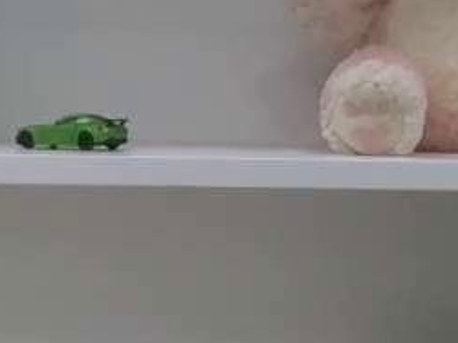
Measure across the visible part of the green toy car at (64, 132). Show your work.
Physical size ≈ 8.0 cm
Edge pixels: (17, 132), (129, 132)
Apparent size = 129 - 17 = 112 px
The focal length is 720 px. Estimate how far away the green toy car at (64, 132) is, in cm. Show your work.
Distance = focal length · physical size / apparent size = 720 · 8.0 / 112 = 51.4 cm
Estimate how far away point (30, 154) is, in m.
0.444
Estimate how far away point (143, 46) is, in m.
0.655
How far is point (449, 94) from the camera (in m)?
0.519
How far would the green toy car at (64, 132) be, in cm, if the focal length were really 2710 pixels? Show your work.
Distance = focal length · physical size / apparent size = 2710 · 8.0 / 112 = 193.6 cm
